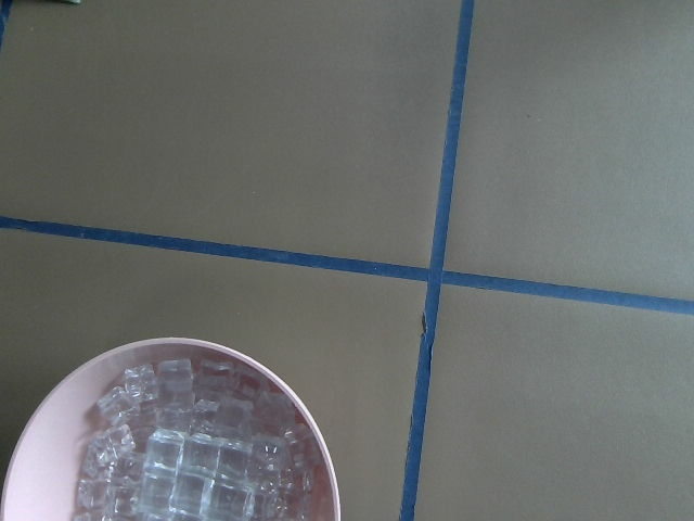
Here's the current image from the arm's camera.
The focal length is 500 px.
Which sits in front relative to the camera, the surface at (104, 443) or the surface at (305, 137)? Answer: The surface at (104, 443).
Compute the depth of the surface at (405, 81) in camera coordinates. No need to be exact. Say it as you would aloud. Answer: Forty-one centimetres.
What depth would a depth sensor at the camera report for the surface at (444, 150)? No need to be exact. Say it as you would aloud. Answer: Forty centimetres.
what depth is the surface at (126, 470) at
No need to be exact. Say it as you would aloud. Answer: Thirty-four centimetres.
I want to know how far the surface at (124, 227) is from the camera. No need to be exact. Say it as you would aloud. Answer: Forty-one centimetres.
